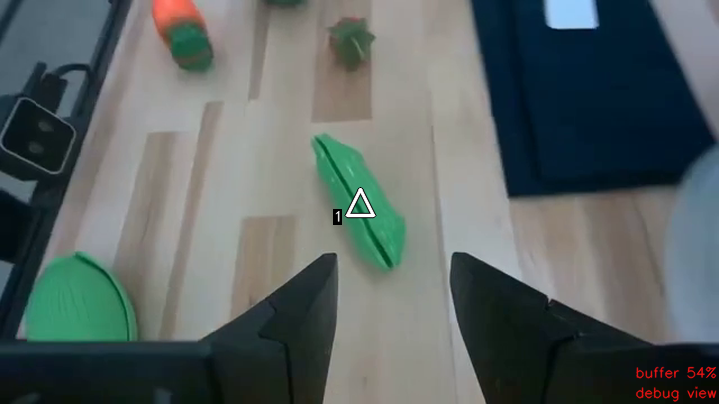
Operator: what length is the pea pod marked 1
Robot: 3.7 inches end to end.
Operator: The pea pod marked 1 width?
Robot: Maybe 1.2 inches.
